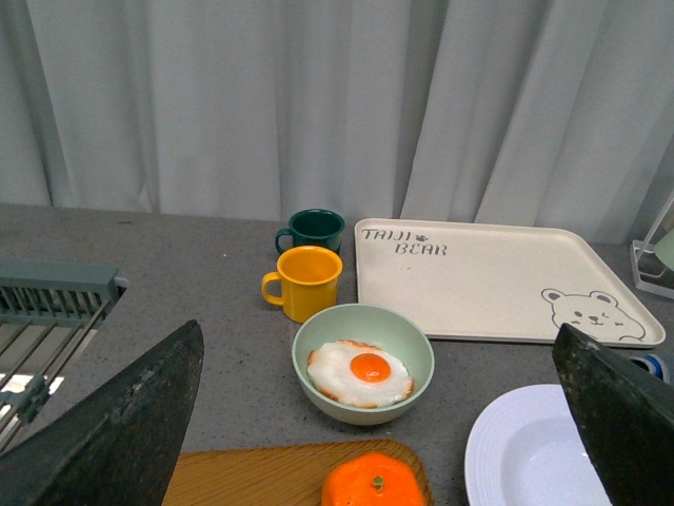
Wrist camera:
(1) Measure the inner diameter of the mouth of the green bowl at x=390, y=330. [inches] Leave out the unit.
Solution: 5.1
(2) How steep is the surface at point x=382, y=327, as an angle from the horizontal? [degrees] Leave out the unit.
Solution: 65
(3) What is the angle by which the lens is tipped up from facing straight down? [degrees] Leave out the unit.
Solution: 58
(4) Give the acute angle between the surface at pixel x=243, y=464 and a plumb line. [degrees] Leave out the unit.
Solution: 86
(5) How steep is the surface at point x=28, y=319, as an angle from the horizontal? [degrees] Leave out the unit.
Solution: 9
